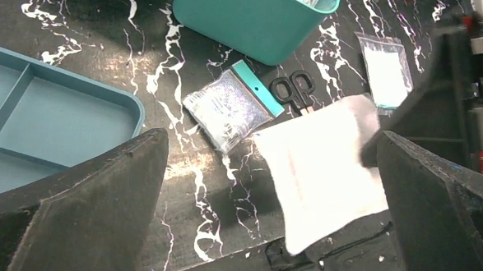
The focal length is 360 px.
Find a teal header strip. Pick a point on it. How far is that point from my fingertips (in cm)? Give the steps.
Where the fingertips would meet: at (271, 138), depth: about 14.9 cm
Teal header strip: at (257, 89), depth: about 41.8 cm
Ahead = object depth - fingertip depth = 41.8 - 14.9 = 26.9 cm
Right of the fingertips: about -2.1 cm
Down from the fingertips: about -2.6 cm
Straight-line distance = sqrt(ahead^2 + right^2 + down^2) = sqrt(26.9^2 + (-2.1)^2 + (-2.6)^2) = 27.1 cm
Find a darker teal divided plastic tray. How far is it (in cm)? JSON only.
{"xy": [16, 117], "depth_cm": 30.8}
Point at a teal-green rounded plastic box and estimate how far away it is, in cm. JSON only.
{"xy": [255, 19], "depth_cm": 36.6}
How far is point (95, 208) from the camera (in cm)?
9.1
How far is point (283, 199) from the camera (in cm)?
25.3
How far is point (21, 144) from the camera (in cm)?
30.3
